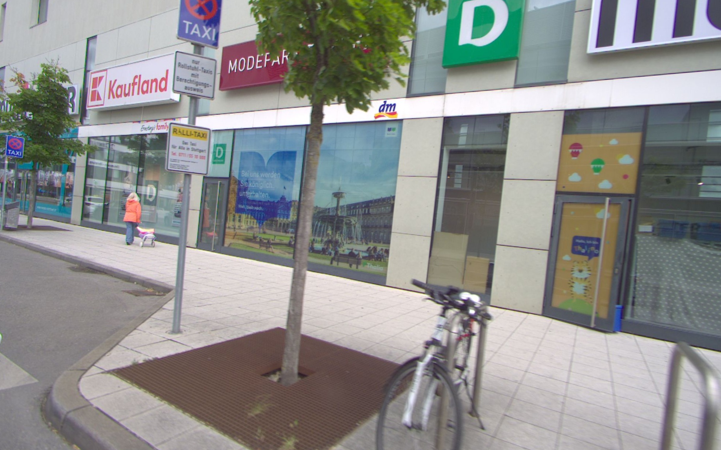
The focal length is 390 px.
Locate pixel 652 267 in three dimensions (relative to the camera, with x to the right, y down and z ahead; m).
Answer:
(5.04, 0.70, 6.60)

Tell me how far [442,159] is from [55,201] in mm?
22722

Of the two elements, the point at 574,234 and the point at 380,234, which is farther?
the point at 380,234

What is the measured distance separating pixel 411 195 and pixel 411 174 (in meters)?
0.45

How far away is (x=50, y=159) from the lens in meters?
13.9

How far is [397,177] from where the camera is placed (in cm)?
878

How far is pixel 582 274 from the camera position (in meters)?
6.58

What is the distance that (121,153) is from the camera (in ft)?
52.2

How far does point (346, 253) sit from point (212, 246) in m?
4.93

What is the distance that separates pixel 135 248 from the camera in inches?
447

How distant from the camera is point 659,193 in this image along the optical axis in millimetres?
8553

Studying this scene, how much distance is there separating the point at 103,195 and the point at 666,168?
19.8 meters

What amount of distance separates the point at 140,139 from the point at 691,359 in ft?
55.1

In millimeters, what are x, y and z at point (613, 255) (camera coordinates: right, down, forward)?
(4132, 485, 6255)

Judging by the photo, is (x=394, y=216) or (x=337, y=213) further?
(x=337, y=213)

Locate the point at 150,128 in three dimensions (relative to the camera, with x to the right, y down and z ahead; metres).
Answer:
(-7.57, -3.36, 14.19)

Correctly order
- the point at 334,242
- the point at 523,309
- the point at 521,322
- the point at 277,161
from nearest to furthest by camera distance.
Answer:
the point at 521,322 < the point at 523,309 < the point at 334,242 < the point at 277,161

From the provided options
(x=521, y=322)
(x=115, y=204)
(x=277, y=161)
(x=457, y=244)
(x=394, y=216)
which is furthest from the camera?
(x=115, y=204)

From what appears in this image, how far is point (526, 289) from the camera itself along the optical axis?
714 centimetres

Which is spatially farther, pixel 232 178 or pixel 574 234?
pixel 232 178

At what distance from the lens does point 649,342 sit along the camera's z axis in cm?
586

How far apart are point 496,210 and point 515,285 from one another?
3451 mm

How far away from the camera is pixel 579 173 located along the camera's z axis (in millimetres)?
6869
